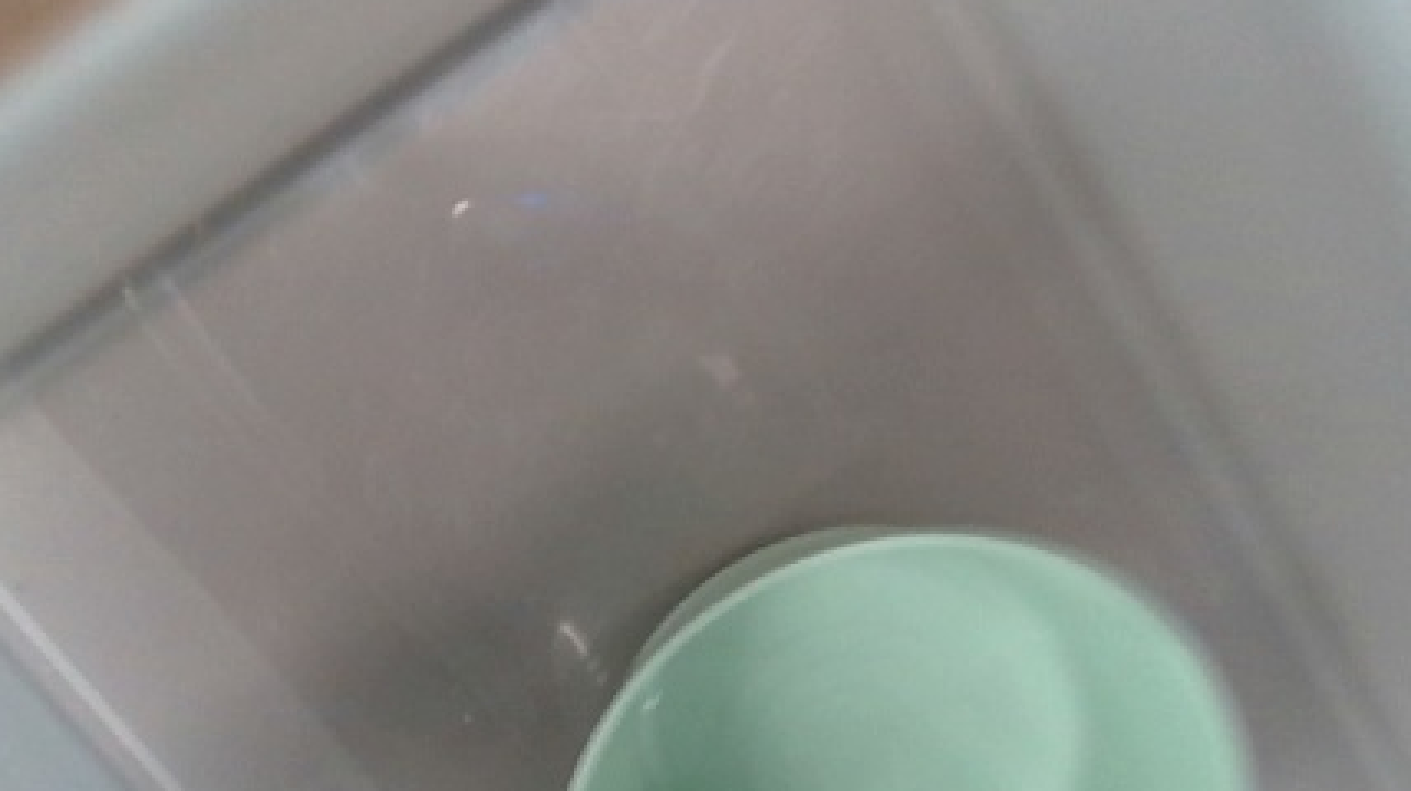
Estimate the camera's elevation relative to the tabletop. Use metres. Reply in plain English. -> It's 0.238 meters up.
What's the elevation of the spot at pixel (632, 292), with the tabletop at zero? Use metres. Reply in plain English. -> Its height is 0.000 meters.
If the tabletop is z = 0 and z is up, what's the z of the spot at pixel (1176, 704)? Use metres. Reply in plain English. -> Its height is 0.034 meters.
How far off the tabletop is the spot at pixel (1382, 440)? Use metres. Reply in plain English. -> It's 0.022 meters up.
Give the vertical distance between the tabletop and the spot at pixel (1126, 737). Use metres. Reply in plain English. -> Its height is 0.022 meters.
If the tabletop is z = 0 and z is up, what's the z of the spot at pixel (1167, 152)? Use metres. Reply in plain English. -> Its height is 0.015 meters.
